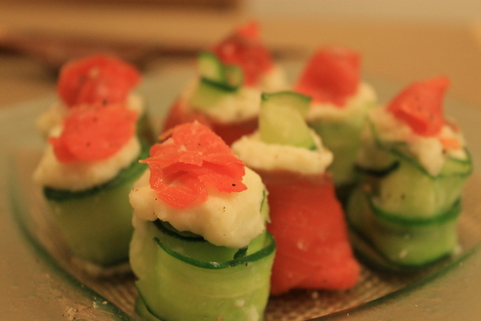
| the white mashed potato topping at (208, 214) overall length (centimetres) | 3.1 |
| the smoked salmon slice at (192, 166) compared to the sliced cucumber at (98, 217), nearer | smoked salmon slice |
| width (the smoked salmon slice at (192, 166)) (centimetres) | 2.5 |
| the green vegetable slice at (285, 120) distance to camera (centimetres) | 19.9 |
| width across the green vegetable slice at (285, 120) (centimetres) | 1.7 |
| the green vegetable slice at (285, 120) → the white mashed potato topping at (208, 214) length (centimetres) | 4.5 |
